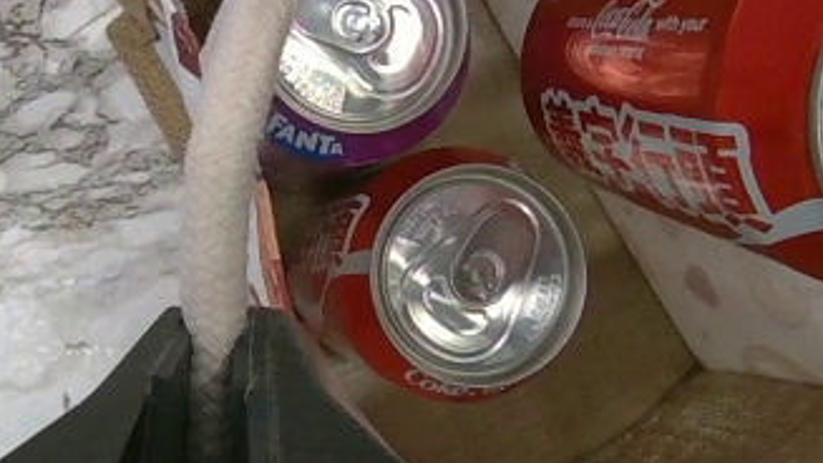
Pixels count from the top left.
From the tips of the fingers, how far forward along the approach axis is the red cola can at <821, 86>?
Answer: 0.022 m
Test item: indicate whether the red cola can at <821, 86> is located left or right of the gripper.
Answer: Right
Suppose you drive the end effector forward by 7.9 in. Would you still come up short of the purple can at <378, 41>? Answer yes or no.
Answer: No
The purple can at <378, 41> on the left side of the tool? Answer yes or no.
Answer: No
